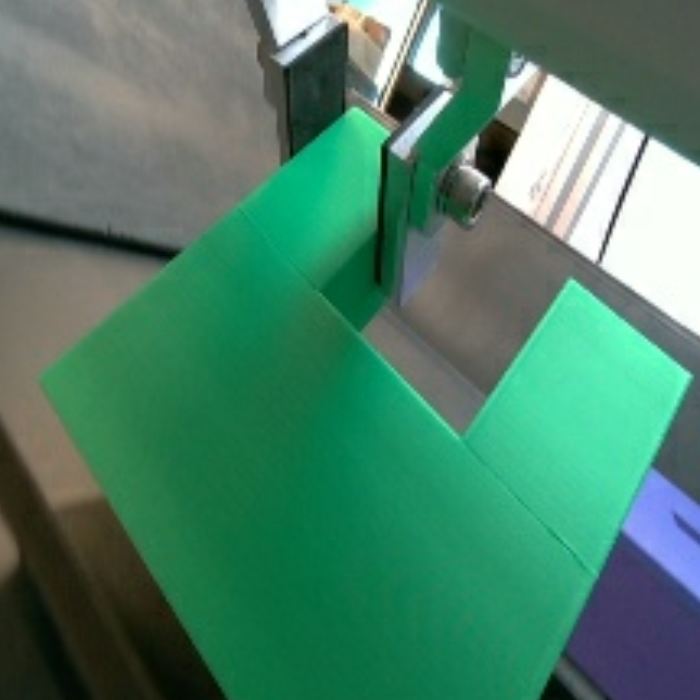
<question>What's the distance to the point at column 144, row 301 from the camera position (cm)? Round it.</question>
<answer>It's roughly 11 cm from the lens.</answer>
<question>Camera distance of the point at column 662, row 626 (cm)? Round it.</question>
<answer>I'd say 22 cm.</answer>
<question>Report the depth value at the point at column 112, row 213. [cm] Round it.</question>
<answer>It's 28 cm away.</answer>
